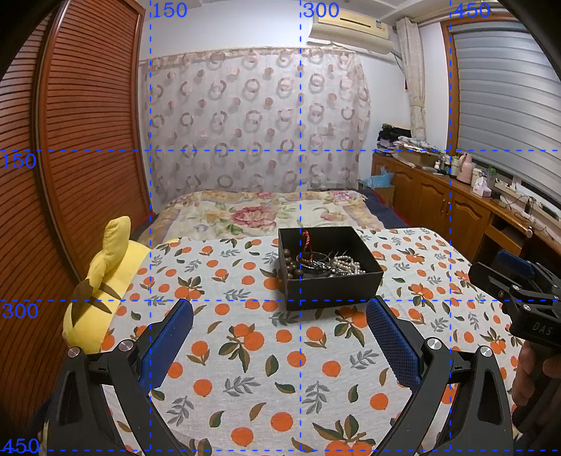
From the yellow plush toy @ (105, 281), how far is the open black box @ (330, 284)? approximately 538 mm
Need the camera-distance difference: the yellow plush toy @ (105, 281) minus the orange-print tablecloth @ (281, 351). approximately 191 mm
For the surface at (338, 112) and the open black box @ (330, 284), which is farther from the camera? the surface at (338, 112)
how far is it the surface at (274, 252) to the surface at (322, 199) approximately 1099 mm
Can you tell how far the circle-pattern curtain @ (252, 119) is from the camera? approximately 1817 mm
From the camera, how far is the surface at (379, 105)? approximately 1831 mm
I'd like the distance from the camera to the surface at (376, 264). approximately 272 mm
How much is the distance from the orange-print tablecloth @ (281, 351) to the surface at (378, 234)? approximately 344 mm
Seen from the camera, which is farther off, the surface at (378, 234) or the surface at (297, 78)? the surface at (297, 78)
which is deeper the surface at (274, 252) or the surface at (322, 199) the surface at (322, 199)
